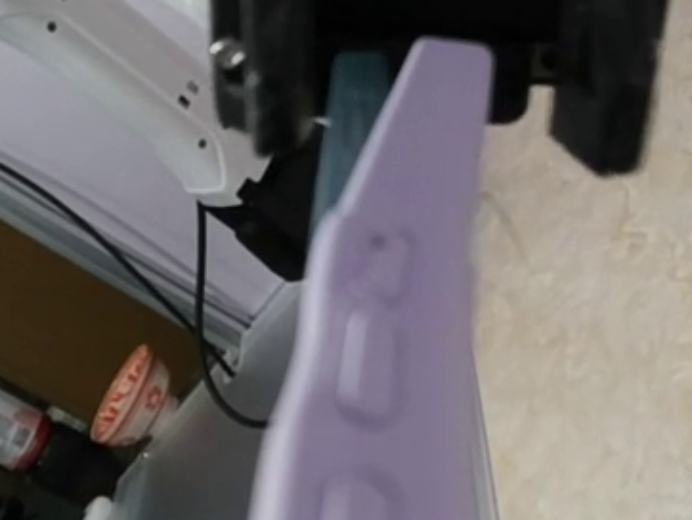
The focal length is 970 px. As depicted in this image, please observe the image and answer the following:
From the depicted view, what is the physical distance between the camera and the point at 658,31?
150 mm

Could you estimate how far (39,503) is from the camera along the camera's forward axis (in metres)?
3.397

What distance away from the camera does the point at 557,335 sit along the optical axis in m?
0.484

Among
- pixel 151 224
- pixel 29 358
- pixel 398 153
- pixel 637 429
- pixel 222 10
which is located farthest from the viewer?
pixel 29 358

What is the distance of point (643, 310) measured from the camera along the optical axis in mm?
433

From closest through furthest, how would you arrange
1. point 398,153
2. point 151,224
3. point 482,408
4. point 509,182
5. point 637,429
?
point 398,153 → point 637,429 → point 482,408 → point 509,182 → point 151,224

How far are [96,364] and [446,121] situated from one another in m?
1.750

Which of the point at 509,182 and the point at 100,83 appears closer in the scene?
the point at 100,83

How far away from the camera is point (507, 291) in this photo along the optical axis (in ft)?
1.813

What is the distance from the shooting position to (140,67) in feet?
1.704

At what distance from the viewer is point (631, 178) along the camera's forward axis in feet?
1.640

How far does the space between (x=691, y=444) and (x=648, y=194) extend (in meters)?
0.158

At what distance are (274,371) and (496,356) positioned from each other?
1.031ft

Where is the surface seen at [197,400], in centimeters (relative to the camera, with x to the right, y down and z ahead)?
(-14.5, 13.8, 95.1)

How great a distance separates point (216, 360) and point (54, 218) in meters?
0.198

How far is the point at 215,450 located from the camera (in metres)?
0.825

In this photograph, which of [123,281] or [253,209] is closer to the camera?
[253,209]

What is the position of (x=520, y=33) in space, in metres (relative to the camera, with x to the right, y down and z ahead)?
(0.039, -0.050, 0.209)

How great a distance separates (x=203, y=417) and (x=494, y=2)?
745mm

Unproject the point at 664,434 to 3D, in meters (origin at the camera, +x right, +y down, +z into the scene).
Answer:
(0.127, 0.070, 0.377)

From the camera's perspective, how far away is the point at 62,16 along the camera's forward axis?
48.9 cm

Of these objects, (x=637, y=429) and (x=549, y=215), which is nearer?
(x=637, y=429)

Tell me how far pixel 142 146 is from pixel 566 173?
0.419 m
